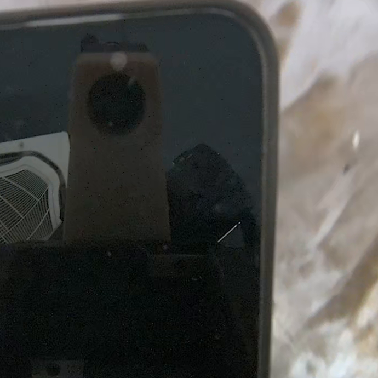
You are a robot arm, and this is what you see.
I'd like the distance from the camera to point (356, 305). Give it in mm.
I'd estimate 101 millimeters.
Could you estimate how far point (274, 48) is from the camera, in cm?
Close to 9 centimeters.
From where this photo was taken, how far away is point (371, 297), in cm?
That's 10 centimeters.
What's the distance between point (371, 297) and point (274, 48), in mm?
Around 61 millimeters, point to point.
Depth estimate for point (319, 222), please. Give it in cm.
I'd say 10 centimeters.
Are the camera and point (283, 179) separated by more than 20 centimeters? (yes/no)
No
